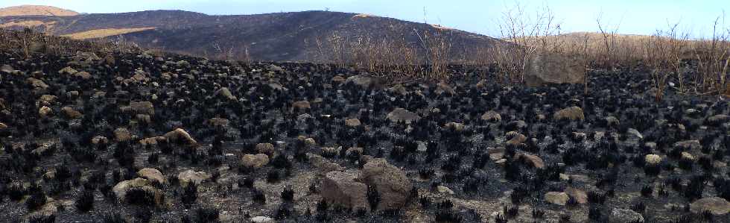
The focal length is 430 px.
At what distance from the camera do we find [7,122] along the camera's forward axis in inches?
399

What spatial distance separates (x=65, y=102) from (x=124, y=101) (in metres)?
1.60

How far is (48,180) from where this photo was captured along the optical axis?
694cm

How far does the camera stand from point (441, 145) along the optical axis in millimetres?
10266

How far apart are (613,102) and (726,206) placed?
10469mm

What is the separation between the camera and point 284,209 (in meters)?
6.10

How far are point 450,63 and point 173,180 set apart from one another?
30.3m

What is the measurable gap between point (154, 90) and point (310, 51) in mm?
40585

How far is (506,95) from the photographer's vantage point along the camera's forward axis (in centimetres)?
1748

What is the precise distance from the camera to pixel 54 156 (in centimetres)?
828

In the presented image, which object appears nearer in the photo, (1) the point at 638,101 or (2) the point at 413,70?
(1) the point at 638,101

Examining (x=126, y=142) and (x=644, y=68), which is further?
(x=644, y=68)

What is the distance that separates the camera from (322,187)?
21.7 feet

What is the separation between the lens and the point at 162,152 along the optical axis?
28.4 feet

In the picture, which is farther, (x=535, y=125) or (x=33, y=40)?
(x=33, y=40)

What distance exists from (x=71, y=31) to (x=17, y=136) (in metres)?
85.4

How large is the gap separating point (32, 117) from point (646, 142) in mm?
15239

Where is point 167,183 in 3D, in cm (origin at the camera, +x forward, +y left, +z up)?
(709, 329, -119)

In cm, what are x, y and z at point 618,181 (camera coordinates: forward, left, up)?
(778, -464, -128)

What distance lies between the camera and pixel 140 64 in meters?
22.1

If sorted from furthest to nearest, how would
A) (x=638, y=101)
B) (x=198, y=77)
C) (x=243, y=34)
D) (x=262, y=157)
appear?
(x=243, y=34)
(x=198, y=77)
(x=638, y=101)
(x=262, y=157)

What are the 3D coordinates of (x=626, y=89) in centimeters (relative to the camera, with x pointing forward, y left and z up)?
(1956, -1205, 103)

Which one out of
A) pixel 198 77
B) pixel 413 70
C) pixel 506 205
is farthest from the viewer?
pixel 413 70
